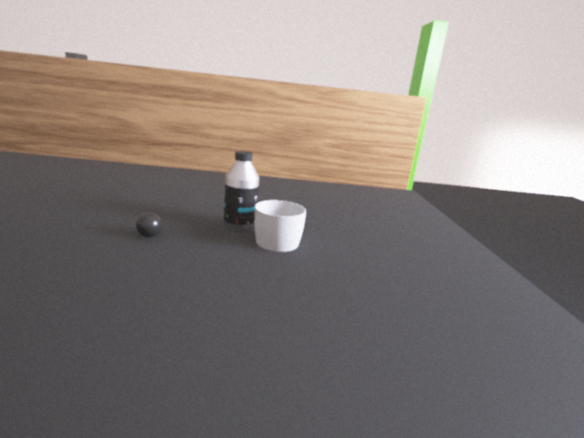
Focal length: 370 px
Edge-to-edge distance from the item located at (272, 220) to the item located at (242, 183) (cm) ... 2
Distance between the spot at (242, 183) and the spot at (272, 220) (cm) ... 10
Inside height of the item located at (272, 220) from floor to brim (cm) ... 6
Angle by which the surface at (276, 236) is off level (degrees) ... 84
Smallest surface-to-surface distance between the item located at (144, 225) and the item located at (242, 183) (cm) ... 11
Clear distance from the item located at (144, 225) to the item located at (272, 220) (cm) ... 15
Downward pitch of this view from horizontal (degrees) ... 20
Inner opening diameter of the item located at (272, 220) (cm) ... 8
